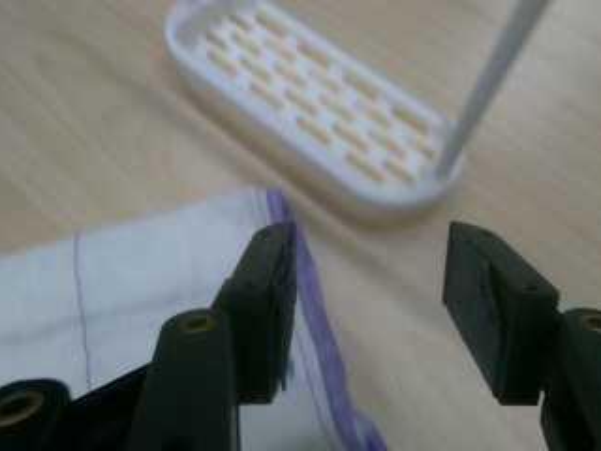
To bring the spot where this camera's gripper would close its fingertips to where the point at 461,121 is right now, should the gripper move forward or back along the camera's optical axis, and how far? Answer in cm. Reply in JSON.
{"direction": "forward", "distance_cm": 2.9}

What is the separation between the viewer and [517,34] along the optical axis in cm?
10.5

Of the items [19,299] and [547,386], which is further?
[19,299]

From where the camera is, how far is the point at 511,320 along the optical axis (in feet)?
0.225

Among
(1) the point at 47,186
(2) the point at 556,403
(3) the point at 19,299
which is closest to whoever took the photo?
(2) the point at 556,403

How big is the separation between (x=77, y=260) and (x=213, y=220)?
0.062 m

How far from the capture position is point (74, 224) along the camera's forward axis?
0.198m

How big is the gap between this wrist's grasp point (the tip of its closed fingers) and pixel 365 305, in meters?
0.075

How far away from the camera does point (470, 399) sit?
163mm

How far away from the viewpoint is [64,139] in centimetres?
21.6

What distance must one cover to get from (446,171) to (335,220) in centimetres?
5.6

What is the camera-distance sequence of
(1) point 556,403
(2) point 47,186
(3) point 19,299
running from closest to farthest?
(1) point 556,403 < (3) point 19,299 < (2) point 47,186

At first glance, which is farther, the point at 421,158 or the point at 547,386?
the point at 421,158

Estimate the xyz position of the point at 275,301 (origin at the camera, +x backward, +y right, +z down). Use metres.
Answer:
(-0.079, -0.005, 0.014)

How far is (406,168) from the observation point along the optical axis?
19.0 cm

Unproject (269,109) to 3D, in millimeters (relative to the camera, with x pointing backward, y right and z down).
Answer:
(-190, -14, -53)

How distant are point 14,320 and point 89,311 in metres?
0.031

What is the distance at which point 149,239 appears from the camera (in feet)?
0.636

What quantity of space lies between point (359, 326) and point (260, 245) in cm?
9.9

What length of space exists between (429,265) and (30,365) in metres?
0.174

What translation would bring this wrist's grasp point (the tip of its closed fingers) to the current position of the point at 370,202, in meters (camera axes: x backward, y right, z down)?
(-0.061, 0.012, -0.016)

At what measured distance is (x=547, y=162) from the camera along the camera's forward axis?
0.668 ft

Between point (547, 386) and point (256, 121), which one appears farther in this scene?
point (256, 121)

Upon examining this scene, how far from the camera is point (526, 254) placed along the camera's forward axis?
0.609 feet

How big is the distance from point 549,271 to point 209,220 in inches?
6.36

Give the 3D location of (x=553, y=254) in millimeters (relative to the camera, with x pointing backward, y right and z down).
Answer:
(-185, 121, 14)

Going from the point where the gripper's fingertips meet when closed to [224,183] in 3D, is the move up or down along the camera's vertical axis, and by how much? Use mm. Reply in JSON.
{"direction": "up", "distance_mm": 27}
